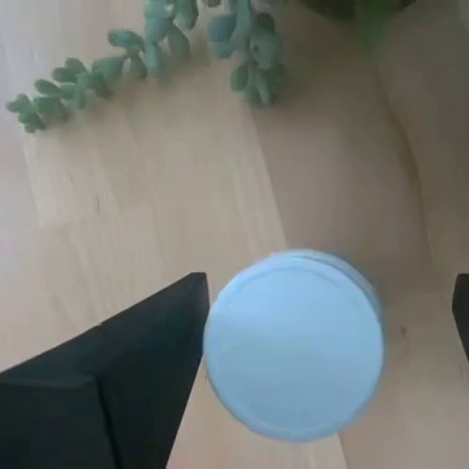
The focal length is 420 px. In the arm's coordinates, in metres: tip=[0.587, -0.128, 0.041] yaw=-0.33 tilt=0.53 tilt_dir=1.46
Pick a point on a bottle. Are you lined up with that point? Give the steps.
Bottle: at (293, 341)
Spot straight below the gripper: (330, 306)
Offset right in the picture ≈ -0.004 m
Offset up in the picture ≈ -0.006 m
Picture right, in the arm's axes = (cos(yaw), sin(yaw)) = (cos(-0.33), sin(-0.33)) = (0.946, -0.324)
Picture up, in the arm's axes = (-sin(yaw), cos(yaw)) = (0.324, 0.946)
Move = offset right × picture right + offset up × picture up = -0.004 × (0.946, -0.324) + (-0.006) × (0.324, 0.946) = (-0.006, -0.004) m
Goal = tip + move = (0.587, -0.128) + (-0.006, -0.004) = (0.581, -0.132) m
Distance to move = √((-0.006)² + (-0.004)²) = 0.007 m
Lined up (within 0.02 m)? 0.007 < 0.02, so yes
